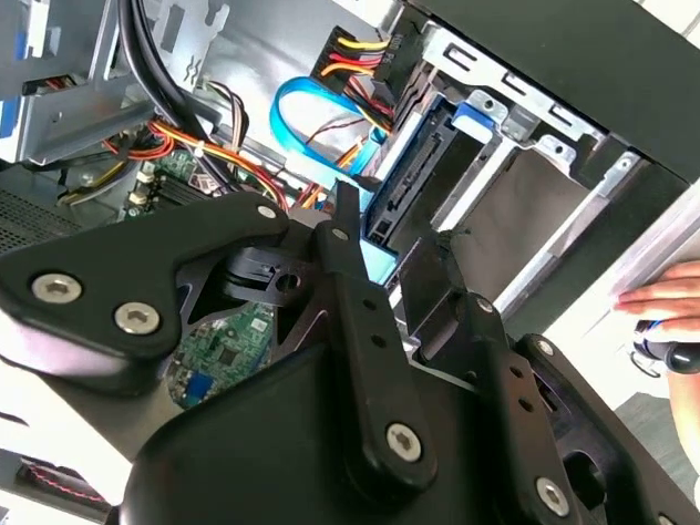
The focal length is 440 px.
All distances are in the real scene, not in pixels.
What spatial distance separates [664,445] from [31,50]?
7.049 ft

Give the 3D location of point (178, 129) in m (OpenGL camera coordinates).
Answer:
(-0.097, 0.076, -0.246)

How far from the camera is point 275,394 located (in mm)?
70

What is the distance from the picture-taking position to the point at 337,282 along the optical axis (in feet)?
0.305

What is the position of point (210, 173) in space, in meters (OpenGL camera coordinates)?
(-0.087, 0.056, -0.275)

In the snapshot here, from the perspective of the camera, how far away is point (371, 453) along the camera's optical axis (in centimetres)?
6.0

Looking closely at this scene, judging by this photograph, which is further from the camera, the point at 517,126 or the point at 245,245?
the point at 517,126

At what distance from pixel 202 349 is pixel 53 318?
0.396 meters

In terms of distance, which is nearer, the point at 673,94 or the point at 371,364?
the point at 371,364

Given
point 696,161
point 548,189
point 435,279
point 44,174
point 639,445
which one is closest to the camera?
point 639,445

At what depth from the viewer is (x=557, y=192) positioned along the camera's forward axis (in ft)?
0.781

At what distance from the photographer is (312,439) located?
6.6 cm

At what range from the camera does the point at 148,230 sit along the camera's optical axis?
0.084 m

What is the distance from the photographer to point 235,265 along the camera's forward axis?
4.07 inches

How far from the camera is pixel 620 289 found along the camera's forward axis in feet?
1.285

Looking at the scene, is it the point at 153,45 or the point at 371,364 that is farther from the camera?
the point at 153,45

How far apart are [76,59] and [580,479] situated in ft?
1.122

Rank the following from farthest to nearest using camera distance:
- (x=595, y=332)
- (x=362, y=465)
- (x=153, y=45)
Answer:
(x=595, y=332) → (x=153, y=45) → (x=362, y=465)

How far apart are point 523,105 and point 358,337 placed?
129 mm

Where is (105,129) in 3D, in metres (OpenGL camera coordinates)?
(-0.145, 0.079, -0.257)

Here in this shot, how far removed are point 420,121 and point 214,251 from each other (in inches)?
5.10

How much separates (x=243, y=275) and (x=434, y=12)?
112mm

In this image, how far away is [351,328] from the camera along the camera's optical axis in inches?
3.20
